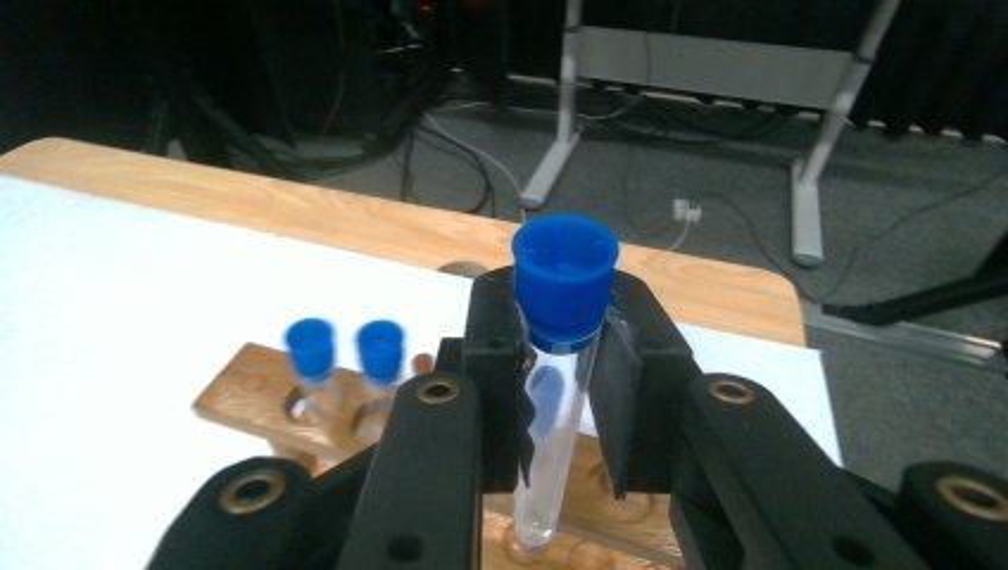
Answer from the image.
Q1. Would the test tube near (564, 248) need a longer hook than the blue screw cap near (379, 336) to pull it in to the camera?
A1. No

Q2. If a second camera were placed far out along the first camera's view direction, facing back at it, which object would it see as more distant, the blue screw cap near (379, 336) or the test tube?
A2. The test tube

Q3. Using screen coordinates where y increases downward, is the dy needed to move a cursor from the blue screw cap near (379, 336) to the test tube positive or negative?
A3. Negative

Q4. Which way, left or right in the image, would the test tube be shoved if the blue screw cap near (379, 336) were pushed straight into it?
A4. Right

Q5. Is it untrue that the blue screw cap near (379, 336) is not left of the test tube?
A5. Yes

